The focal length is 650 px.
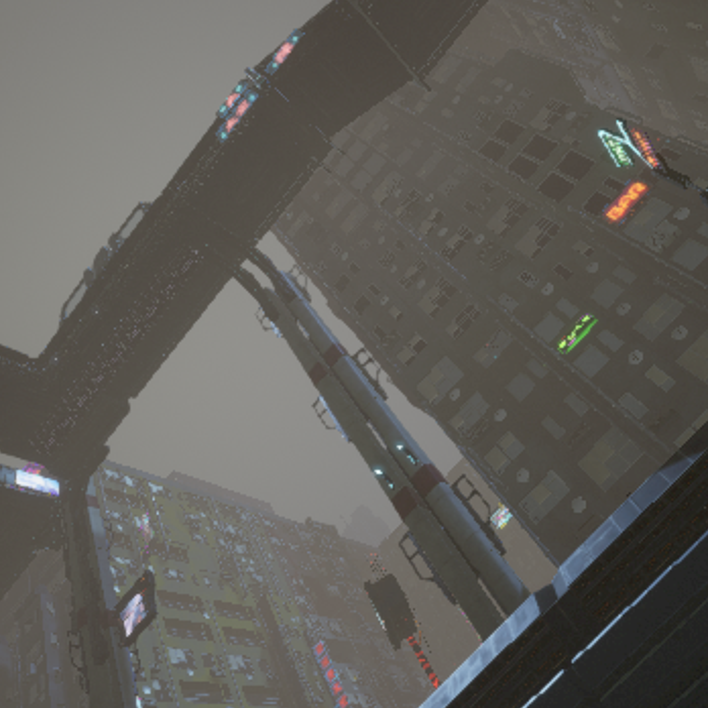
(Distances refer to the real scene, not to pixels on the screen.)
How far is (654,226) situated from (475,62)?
855 inches

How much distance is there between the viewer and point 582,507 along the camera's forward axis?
2502 cm

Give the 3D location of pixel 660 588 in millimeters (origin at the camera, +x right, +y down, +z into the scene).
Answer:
(6511, 4997, 13026)

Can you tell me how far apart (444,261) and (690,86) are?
23.2 meters

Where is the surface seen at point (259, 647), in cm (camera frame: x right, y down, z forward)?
(-843, 2678, 5822)

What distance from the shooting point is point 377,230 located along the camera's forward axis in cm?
4492

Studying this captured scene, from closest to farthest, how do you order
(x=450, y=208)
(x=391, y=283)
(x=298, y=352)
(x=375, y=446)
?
1. (x=375, y=446)
2. (x=298, y=352)
3. (x=450, y=208)
4. (x=391, y=283)

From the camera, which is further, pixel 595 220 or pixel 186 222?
pixel 186 222

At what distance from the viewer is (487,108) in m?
40.0

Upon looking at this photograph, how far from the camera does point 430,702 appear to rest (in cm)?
1640

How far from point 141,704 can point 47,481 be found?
16030 millimetres

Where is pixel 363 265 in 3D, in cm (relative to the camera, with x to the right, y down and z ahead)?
(73, -547, 4167)

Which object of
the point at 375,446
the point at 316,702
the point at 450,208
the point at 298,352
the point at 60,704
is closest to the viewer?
the point at 375,446

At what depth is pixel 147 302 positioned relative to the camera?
36627 millimetres

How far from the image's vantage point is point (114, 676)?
3141 cm

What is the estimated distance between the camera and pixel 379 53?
32.6 meters

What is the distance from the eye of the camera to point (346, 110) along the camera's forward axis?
3533cm

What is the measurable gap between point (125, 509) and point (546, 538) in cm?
4745

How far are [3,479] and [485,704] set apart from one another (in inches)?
1320

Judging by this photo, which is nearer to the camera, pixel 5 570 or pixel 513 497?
pixel 513 497

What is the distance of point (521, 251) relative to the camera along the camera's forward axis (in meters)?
35.3

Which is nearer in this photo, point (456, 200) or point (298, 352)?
point (298, 352)

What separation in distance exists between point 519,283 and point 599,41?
23963 millimetres
